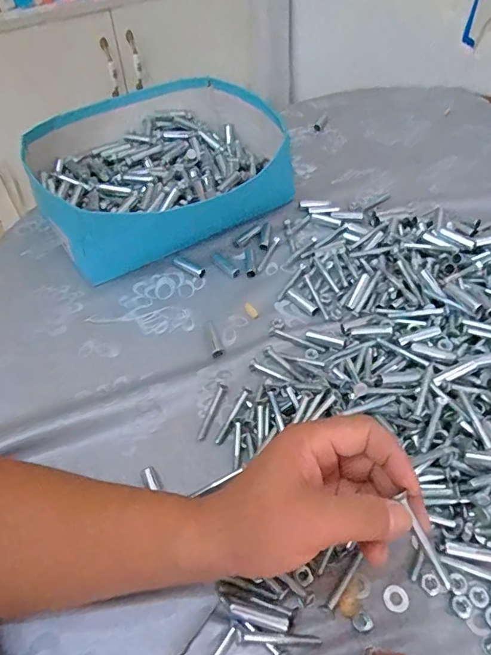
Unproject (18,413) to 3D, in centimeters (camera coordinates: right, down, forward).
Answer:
(-20.3, 7.6, 42.5)

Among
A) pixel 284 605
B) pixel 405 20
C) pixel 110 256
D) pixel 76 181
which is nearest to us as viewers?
pixel 284 605

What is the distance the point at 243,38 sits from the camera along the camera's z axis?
1242mm

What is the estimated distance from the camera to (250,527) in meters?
0.258

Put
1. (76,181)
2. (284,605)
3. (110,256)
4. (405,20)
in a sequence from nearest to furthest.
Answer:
(284,605) → (110,256) → (76,181) → (405,20)

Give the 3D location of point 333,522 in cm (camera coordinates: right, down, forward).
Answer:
(4.6, 10.2, 24.8)

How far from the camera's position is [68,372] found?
0.455 metres

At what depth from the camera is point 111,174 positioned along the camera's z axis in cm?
58.8

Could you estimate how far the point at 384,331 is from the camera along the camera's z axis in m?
0.455

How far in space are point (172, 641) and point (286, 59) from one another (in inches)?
54.28

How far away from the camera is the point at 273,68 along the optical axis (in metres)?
1.310

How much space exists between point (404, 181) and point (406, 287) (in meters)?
0.219

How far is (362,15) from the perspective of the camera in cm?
113.0

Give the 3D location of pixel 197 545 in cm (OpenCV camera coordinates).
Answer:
(-2.8, 12.5, 27.3)

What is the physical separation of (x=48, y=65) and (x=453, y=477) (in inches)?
45.94

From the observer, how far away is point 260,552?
256mm

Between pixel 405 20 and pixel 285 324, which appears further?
pixel 405 20

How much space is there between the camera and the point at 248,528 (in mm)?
258

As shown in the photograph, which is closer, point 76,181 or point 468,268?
point 468,268

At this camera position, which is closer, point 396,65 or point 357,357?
point 357,357

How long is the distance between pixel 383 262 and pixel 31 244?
0.417 meters

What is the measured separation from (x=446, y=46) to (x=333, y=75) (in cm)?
29.0

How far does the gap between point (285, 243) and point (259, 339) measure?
0.493ft
